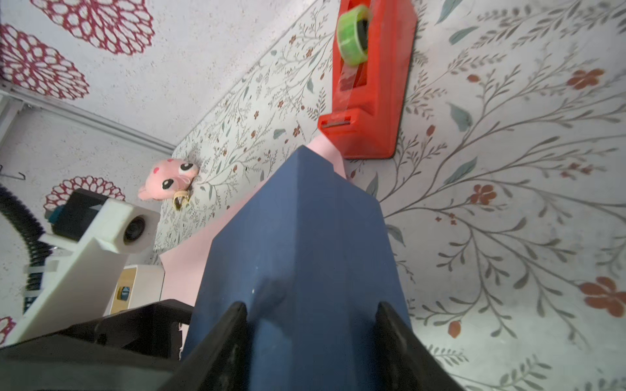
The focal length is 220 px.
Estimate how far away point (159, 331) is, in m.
0.170
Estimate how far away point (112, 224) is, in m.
0.143
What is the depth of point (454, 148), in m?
0.185
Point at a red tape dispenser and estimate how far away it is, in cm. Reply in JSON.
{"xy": [372, 46], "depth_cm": 19.1}
